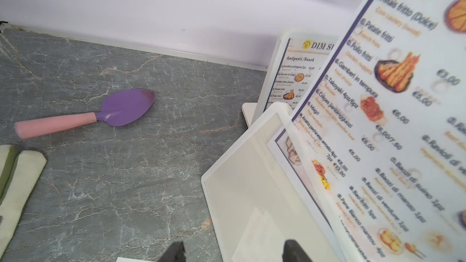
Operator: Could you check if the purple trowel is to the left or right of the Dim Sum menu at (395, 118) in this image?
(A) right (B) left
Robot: (B)
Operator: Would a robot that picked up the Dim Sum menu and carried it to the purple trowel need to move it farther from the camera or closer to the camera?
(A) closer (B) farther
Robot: (B)
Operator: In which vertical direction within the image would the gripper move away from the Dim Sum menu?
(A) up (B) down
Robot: (B)
